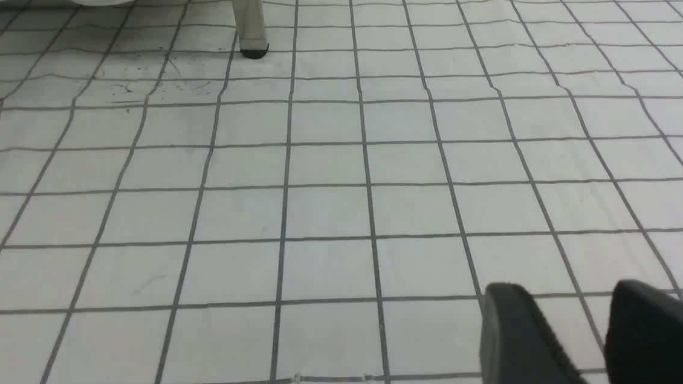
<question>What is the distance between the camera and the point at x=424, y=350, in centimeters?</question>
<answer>It's about 23.9 cm away.</answer>
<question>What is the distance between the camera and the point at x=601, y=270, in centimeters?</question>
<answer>It's about 26.9 cm away.</answer>
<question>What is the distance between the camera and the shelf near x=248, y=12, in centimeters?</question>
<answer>It's about 39.1 cm away.</answer>
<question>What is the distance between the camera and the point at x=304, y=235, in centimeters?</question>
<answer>It's about 28.8 cm away.</answer>
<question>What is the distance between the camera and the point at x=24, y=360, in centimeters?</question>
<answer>It's about 23.8 cm away.</answer>
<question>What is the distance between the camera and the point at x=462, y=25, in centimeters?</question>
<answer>It's about 45.0 cm away.</answer>
